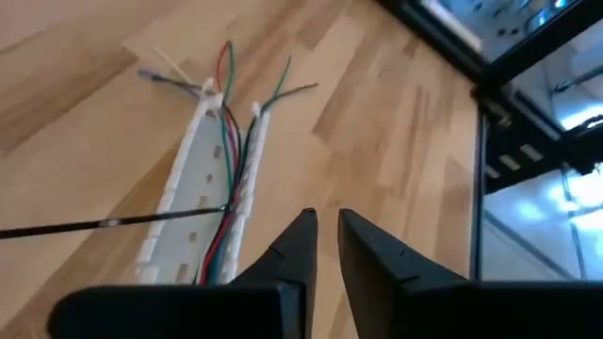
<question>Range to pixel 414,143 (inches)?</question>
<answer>Depth: 15.1 in.</answer>
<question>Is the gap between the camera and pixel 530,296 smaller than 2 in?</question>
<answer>Yes.</answer>
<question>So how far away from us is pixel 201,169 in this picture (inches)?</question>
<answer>9.4 in from the camera.</answer>
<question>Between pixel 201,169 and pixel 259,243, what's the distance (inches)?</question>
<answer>Somewhere around 2.9 in.</answer>
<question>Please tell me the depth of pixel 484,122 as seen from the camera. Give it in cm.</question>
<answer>Roughly 49.3 cm from the viewpoint.</answer>
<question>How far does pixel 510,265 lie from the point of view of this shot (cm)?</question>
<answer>161.3 cm.</answer>
